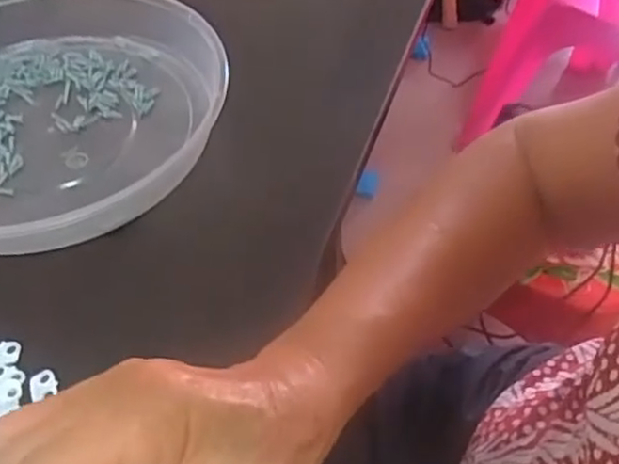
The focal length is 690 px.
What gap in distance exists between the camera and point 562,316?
73.1cm

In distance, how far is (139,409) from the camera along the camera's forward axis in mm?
213

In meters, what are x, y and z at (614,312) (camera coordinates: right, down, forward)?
(0.318, 0.085, 0.717)

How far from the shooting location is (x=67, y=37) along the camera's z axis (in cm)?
52.0

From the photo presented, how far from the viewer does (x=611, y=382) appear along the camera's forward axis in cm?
27.1

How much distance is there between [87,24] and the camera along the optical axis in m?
0.519

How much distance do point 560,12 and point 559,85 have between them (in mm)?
580

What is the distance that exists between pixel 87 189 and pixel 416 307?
0.228 m

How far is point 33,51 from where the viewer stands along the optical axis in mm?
505

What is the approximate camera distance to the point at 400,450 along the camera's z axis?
498mm

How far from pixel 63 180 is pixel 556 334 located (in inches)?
21.19

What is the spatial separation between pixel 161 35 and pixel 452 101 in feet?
3.863

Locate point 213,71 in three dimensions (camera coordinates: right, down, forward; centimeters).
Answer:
(-6.5, -10.8, 46.7)

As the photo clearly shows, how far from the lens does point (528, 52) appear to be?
1.232m

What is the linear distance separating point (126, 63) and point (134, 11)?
4.0 centimetres

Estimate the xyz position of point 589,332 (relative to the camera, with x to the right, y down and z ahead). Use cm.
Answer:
(29.5, 10.6, 72.5)

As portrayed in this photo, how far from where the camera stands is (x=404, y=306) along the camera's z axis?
0.293m

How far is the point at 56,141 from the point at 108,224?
0.305ft
